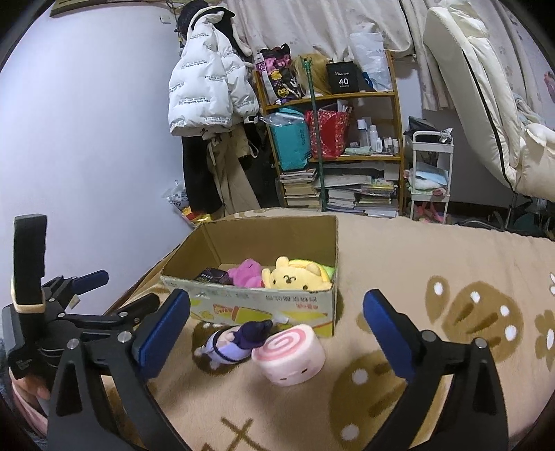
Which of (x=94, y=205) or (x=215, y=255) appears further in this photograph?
(x=94, y=205)

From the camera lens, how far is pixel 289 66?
0.87 metres

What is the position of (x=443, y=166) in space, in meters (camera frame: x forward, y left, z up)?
(0.859, -0.904, 0.347)

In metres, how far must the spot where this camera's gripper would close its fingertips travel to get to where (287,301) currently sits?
0.11

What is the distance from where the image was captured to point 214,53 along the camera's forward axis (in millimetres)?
733

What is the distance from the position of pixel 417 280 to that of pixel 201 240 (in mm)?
397

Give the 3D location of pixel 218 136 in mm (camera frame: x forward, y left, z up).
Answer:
(1042, 312, 504)

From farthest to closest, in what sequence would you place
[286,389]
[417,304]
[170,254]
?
[170,254] → [417,304] → [286,389]

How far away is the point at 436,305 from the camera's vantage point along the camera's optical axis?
249 millimetres

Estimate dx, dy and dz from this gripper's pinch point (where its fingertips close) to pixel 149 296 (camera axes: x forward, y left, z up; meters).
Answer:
(0.033, 0.116, -0.023)

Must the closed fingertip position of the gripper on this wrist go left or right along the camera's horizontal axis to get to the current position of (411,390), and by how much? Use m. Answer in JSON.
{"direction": "right", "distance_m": 0.040}

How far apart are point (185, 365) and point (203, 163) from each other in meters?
1.02

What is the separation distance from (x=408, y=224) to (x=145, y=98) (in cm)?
146.2

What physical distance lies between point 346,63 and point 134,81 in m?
1.20

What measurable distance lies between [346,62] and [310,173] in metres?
0.64

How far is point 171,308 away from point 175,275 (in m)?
0.26

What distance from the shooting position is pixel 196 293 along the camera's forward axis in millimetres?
270

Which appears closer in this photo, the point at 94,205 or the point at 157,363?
the point at 157,363

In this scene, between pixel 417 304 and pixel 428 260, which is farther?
pixel 428 260

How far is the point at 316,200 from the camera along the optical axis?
118.7 centimetres

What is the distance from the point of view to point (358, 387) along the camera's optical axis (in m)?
0.19

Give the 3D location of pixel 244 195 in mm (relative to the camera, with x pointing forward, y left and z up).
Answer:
(1238, 189, 204)

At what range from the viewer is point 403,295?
0.953 feet

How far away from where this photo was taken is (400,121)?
0.77 m

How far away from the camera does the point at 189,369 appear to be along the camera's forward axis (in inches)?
10.00

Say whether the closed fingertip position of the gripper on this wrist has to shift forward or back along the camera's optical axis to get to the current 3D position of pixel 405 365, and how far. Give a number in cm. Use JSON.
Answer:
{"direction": "back", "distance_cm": 7.1}

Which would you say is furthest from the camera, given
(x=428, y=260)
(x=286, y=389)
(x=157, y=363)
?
(x=428, y=260)
